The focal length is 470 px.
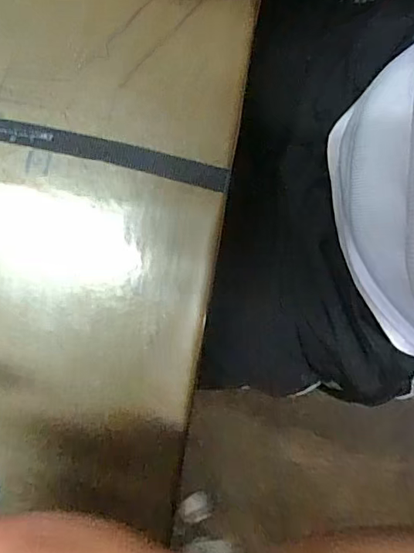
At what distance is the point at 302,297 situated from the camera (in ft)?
1.436

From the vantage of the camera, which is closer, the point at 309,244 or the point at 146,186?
the point at 146,186

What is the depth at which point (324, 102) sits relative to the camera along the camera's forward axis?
0.438m

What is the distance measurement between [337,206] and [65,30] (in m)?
0.265

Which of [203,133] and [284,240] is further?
[284,240]

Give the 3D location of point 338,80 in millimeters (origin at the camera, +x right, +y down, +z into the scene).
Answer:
(126, -193, 437)

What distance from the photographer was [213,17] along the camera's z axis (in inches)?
11.85

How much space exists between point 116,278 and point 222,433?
2.840 feet

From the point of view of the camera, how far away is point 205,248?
30.8 cm

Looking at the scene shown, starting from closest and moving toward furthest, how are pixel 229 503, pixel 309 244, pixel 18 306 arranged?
pixel 18 306 → pixel 309 244 → pixel 229 503

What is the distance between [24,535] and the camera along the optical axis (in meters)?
0.150

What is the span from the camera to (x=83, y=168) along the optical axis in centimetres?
29.7

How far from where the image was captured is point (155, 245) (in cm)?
30.6

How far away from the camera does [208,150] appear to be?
0.999ft

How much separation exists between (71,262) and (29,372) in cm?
7.1

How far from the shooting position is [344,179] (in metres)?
0.394

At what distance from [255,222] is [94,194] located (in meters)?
0.179

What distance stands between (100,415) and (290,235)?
8.62 inches

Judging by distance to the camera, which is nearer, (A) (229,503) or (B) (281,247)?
(B) (281,247)

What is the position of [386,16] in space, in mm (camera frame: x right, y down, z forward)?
(174, -255, 431)

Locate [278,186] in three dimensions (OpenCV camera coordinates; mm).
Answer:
(64, -89, 437)

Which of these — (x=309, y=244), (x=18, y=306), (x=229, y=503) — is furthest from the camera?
(x=229, y=503)

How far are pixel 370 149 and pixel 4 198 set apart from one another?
0.274 m
